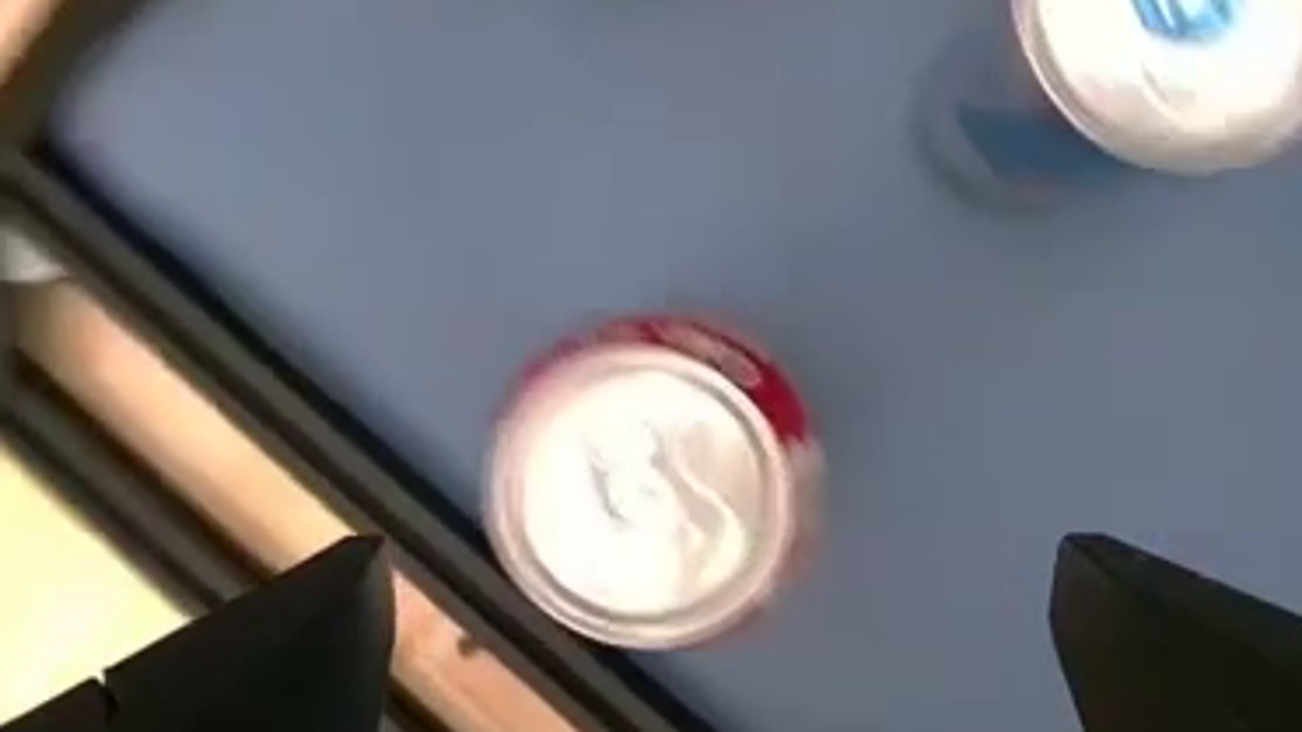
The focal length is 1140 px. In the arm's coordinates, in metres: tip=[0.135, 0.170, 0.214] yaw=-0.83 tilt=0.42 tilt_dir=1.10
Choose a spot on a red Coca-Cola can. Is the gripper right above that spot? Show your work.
Red Coca-Cola can: pixel (638, 478)
Where the gripper would land: (766, 513)
Gap right in the picture ≈ -0.024 m
Gap up in the picture ≈ 0.007 m
Picture right, in the arm's axes = (cos(yaw), sin(yaw)) = (cos(-0.83), sin(-0.83)) = (0.675, -0.738)
Picture up, in the arm's axes = (-sin(yaw), cos(yaw)) = (0.738, 0.675)
Move = gap right · picture right + gap up · picture up = -0.024 · (0.675, -0.738) + 0.007 · (0.738, 0.675) = (-0.011, 0.022) m
Target = tip + move = (0.135, 0.170) + (-0.011, 0.022) = (0.124, 0.192) m
Distance to move = √((-0.011)² + 0.022²) = 0.025 m
Lined up (within 0.02 m)? 0.025 ≥ 0.02, so no
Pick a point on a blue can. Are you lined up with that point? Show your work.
Blue can: pixel (1170, 5)
Where the gripper would land: (766, 513)
Gap right in the picture ≈ 0.066 m
Gap up in the picture ≈ 0.082 m
Picture right, in the arm's axes = (cos(yaw), sin(yaw)) = (cos(-0.83), sin(-0.83)) = (0.675, -0.738)
Picture up, in the arm's axes = (-sin(yaw), cos(yaw)) = (0.738, 0.675)
Move = gap right · picture right + gap up · picture up = 0.066 · (0.675, -0.738) + 0.082 · (0.738, 0.675) = (0.105, 0.007) m
Target = tip + move = (0.135, 0.170) + (0.105, 0.007) = (0.240, 0.177) m
Distance to move = √(0.105² + 0.007²) = 0.105 m
Lined up (within 0.02 m)? 0.105 ≥ 0.02, so no
